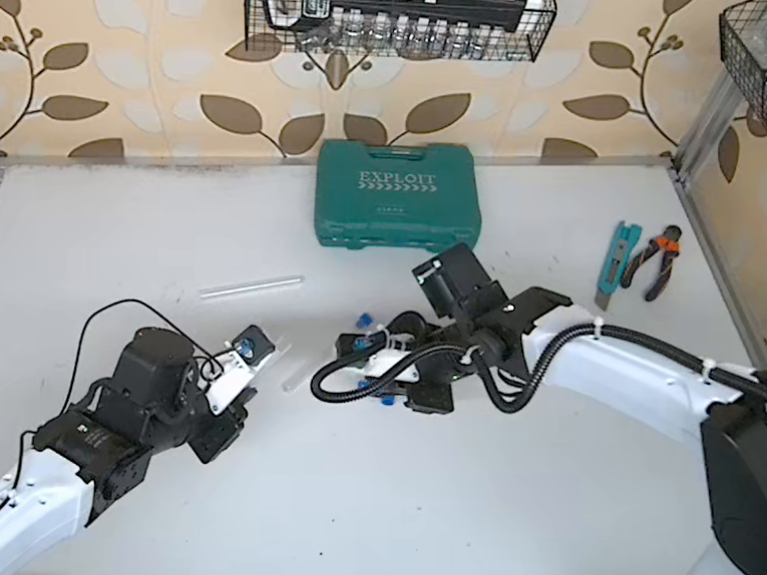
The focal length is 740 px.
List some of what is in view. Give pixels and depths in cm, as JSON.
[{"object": "teal utility knife", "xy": [626, 237], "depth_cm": 111.7}, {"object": "green plastic tool case", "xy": [438, 208], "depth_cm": 111.0}]
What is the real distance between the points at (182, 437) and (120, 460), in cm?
11.0
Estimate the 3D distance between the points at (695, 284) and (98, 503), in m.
0.903
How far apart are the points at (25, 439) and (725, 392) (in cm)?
51.7
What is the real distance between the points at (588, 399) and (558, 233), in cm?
57.7
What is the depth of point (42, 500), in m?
0.542
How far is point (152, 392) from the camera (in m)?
0.644
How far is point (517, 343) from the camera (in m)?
0.643
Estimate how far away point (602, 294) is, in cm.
106.4
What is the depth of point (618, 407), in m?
0.576
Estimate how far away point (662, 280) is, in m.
1.060
